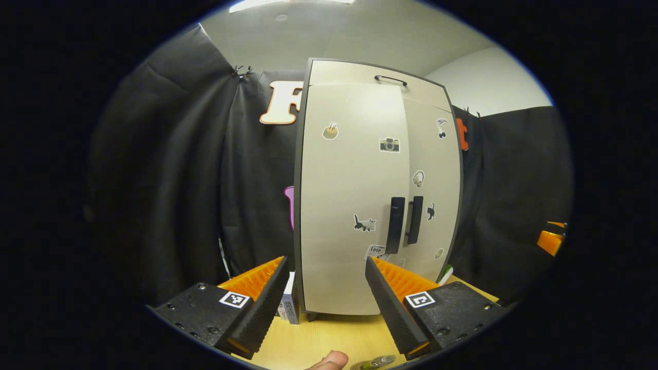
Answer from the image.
Q1. what is distance of the point at [304, 270] to the camera
[cm] Leave out the unit.
A1. 35.5

Q2. I'd like the distance from the camera to the point at [448, 149]. [cm] Leave out the unit.
A2. 38.1

Q3. Depth to the point at [433, 100], please. [cm] Leave out the unit.
A3. 40.2

Q4. When you look at this photo, can you tell me which of the two, the point at [383, 292] or the point at [311, 79], is positioned farther away from the camera that took it?
A4. point at [311, 79]

Q5. In this picture, how far from the camera is the point at [417, 77], in cm? Leave out the unit.
A5. 39.6

Q6. What's the z-distance of the point at [278, 113] from the camera, in cm? Leave out the unit.
A6. 64.7

